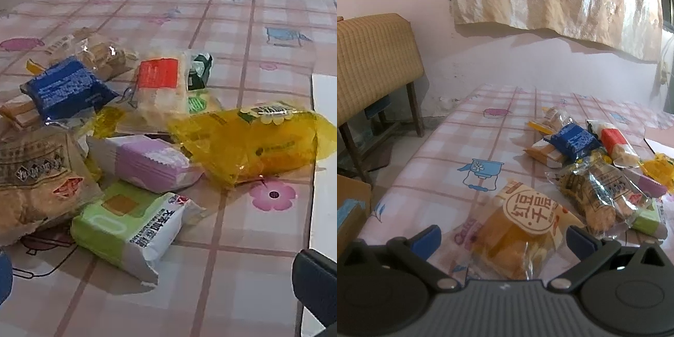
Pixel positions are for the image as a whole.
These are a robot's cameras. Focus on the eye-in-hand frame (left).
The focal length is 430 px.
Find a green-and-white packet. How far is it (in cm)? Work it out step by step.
Location: (133, 231)
Edges: (96, 201), (171, 244)
Apparent size = √((171 − 96)² + (244 − 201)²) = 86 px
Physical size ≈ 5.3 cm
Distance from the camera = focal length × physical size ÷ apparent size = 430 × 5.3 ÷ 86 = 26.5 cm
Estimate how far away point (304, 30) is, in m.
0.519
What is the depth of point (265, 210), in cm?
27.3
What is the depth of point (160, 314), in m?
0.217
